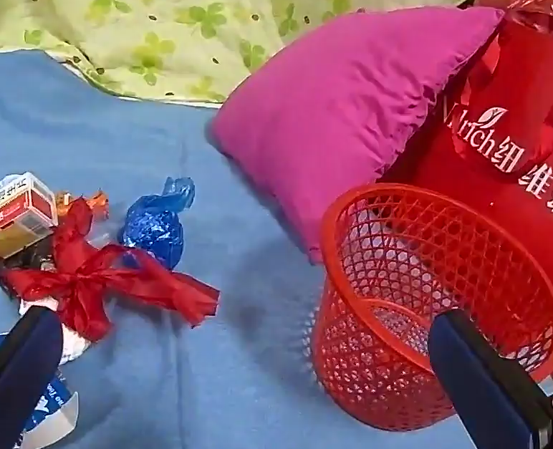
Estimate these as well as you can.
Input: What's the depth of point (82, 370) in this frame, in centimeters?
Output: Around 33.3 cm.
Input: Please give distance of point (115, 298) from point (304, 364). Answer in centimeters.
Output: I'd say 19.1 cm.
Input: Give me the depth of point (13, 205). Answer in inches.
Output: About 14.0 in from the camera.
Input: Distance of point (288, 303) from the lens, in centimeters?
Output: I'd estimate 46.6 cm.
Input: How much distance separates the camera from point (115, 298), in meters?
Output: About 0.406 m.
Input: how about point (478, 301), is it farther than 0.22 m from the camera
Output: Yes
